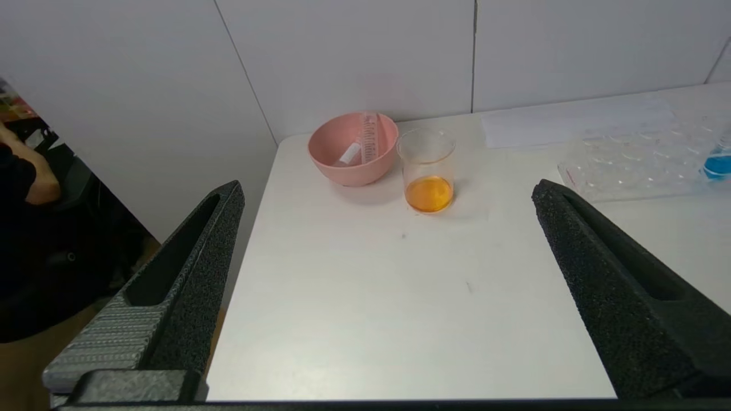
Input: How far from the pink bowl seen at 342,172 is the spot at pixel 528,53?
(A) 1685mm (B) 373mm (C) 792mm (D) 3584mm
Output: B
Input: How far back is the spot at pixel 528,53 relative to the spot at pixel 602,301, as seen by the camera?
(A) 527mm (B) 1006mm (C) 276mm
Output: A
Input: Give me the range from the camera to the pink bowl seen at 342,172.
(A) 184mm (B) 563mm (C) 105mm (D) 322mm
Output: B
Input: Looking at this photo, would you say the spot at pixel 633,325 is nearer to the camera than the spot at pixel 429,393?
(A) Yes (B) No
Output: A
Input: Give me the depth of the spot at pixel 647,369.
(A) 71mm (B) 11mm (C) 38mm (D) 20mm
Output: A
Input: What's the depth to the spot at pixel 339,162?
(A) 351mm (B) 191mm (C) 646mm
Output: C
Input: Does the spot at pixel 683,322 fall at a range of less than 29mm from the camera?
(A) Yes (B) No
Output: B
